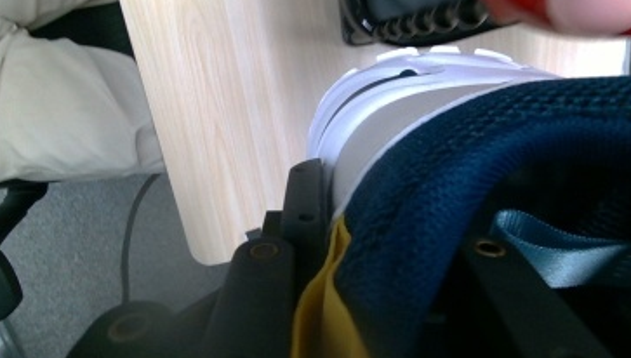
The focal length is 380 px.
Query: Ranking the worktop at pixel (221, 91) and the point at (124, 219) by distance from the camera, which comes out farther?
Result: The point at (124, 219), by depth.
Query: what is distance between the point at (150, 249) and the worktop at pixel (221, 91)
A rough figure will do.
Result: It comes to 90 centimetres.
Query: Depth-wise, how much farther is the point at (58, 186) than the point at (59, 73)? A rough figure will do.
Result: 60 centimetres farther.
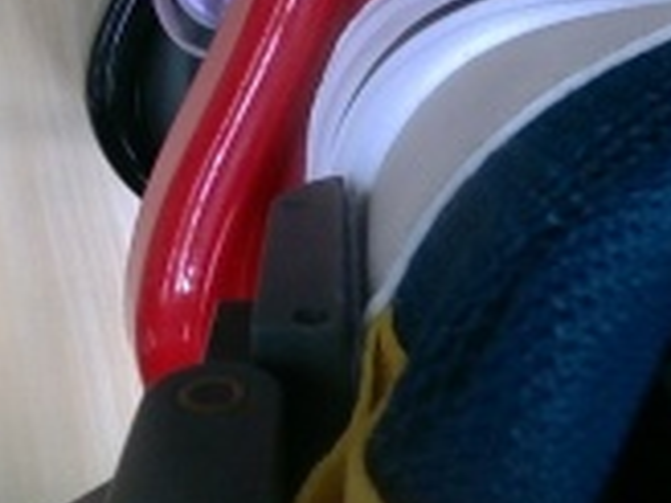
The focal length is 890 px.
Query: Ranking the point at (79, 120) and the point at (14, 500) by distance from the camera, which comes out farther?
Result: The point at (14, 500), by depth.
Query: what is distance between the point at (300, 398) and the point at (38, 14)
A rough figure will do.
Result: It comes to 39 centimetres.
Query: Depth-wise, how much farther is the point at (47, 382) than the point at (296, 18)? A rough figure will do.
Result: 35 centimetres farther.
